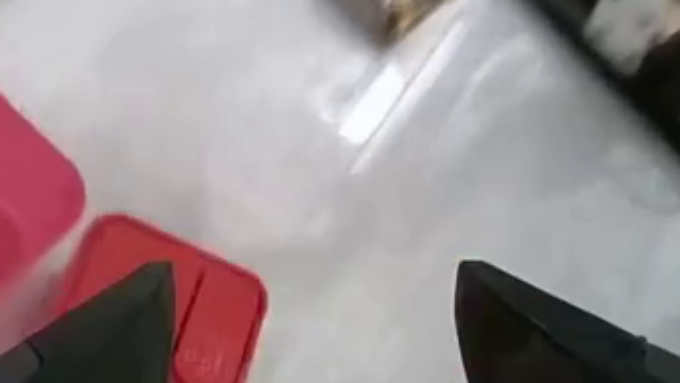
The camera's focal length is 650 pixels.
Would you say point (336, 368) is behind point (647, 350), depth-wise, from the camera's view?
Yes.

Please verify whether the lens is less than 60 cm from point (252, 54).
Yes.

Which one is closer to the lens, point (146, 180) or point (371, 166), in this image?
Point (146, 180) sits closer.

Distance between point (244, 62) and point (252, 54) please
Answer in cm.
Around 0.9 cm.

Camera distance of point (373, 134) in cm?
That's 38.4 cm.

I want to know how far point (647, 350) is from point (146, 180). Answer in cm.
About 25.7 cm apart.

